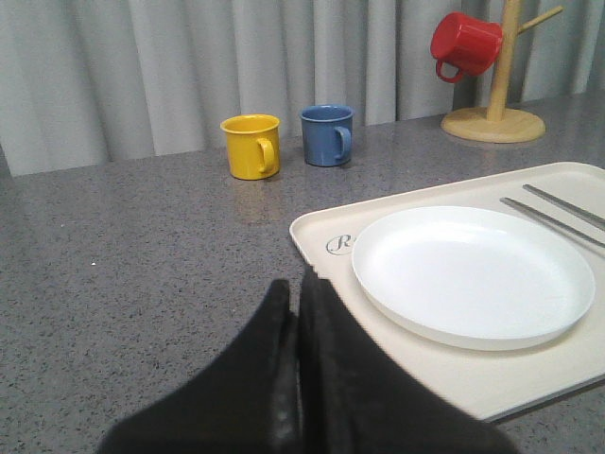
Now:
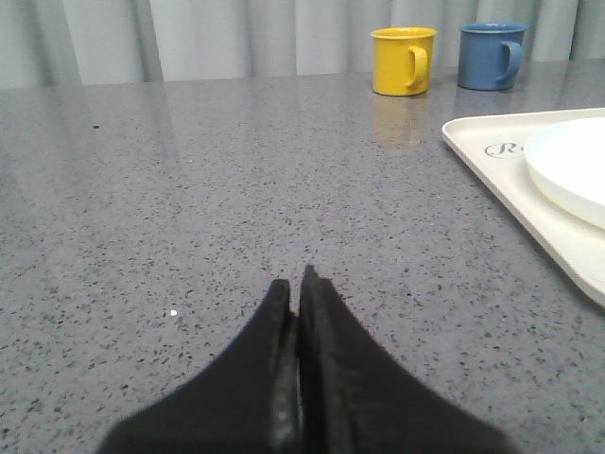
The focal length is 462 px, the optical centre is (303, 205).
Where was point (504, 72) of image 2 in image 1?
[340, 152]
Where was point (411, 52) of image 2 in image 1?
[259, 144]
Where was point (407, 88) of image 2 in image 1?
[261, 173]
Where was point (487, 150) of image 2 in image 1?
[328, 246]
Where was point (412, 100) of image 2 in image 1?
[266, 183]
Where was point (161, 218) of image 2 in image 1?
[25, 385]
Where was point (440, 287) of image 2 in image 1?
hidden
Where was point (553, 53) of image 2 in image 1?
[382, 114]
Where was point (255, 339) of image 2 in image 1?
on the gripper
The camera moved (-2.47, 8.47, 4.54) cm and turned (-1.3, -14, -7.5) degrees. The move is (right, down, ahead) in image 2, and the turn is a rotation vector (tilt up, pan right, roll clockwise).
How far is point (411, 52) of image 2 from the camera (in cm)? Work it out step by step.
Match in image 1: (259, 144)
Lens distortion: small
With the camera's turn undone = (259, 144) rotated by (1.3, 14, 7.5) degrees = (381, 135)
Shift in y = 135 - 52 = 83 px
Pixels from centre = 135 - 205 = -70 px
Depth = (focal length × move down - pixels from centre × move ahead) / shift = (462 × 8.47 - (-70) × 4.54) / 83 = (3913.14 - (-317.8)) / 83 = 4230.94 / 83 = 51.0 cm
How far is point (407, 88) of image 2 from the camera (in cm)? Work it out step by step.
Match in image 1: (261, 173)
Lens distortion: small
With the camera's turn undone = (261, 173) rotated by (1.3, 14, 7.5) degrees = (380, 164)
Shift in y = 164 - 88 = 76 px
Pixels from centre = 164 - 205 = -41 px
Depth = (focal length × move down - pixels from centre × move ahead) / shift = (462 × 8.47 - (-41) × 4.54) / 76 = (3913.14 - (-186.14)) / 76 = 4099.28 / 76 = 53.9 cm
